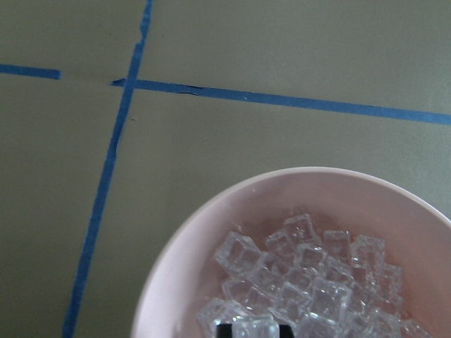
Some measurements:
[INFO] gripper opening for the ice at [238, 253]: 0.028 m
